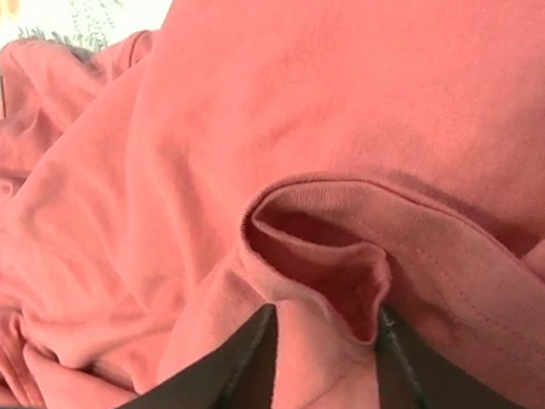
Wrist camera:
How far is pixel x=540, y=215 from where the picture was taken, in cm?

13.4

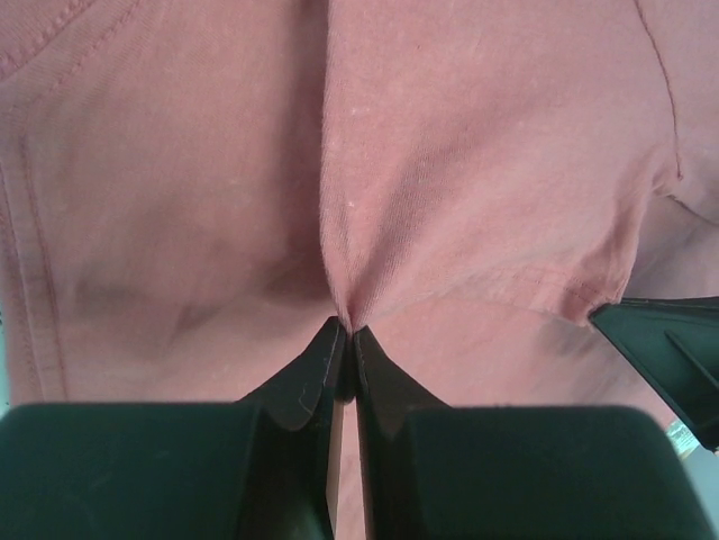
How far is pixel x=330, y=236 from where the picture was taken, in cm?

14.7

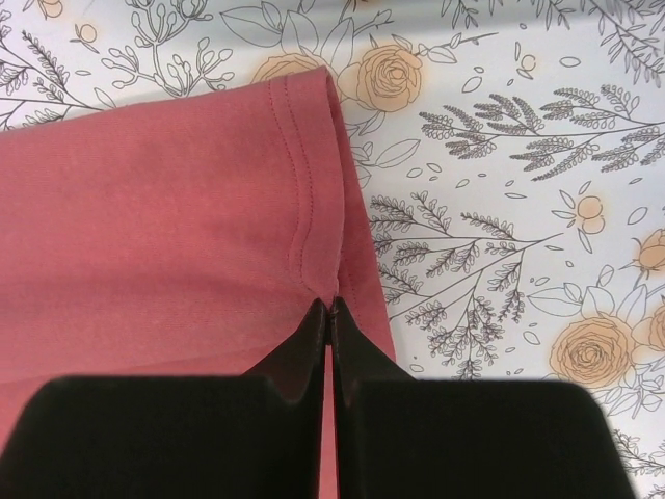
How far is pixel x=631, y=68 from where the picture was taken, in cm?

16.4

